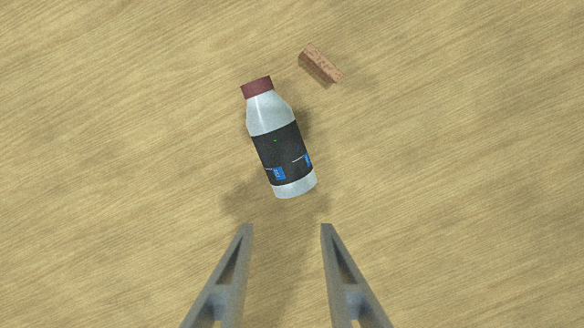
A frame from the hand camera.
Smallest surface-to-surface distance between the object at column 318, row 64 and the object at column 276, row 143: 3.4 cm
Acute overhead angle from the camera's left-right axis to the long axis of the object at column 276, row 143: 70 degrees
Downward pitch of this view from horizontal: 73 degrees
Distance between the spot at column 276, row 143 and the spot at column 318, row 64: 7.8 cm
